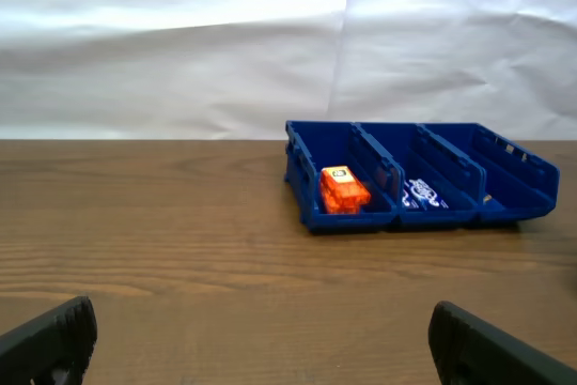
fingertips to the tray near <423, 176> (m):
0.446
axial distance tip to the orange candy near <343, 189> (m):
0.295
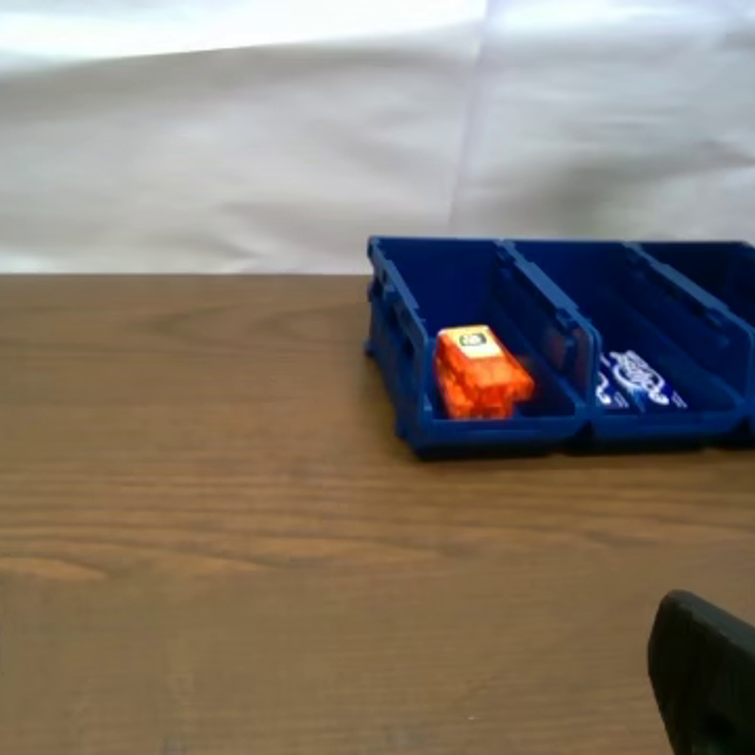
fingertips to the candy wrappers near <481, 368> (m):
0.326
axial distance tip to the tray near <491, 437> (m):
0.260
